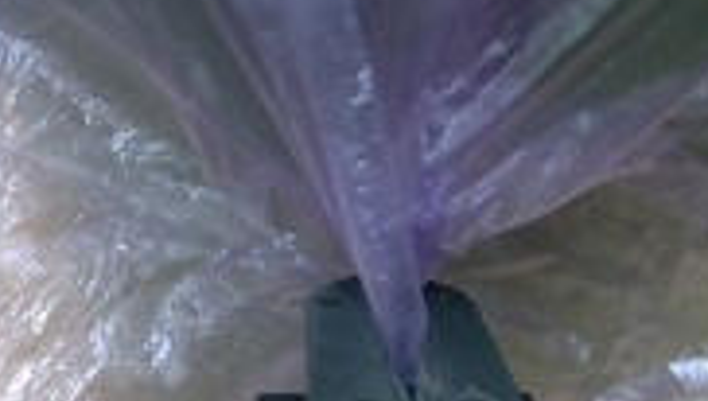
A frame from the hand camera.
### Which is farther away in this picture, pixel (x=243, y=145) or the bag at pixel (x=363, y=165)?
Pixel (x=243, y=145).

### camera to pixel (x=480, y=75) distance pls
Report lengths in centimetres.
11.4 centimetres.

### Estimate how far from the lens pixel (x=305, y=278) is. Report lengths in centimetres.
15.4 centimetres.

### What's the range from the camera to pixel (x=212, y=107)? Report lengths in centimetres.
13.1 centimetres.

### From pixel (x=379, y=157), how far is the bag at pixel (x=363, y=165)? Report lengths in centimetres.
0.2 centimetres.

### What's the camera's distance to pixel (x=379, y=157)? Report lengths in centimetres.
10.1 centimetres.

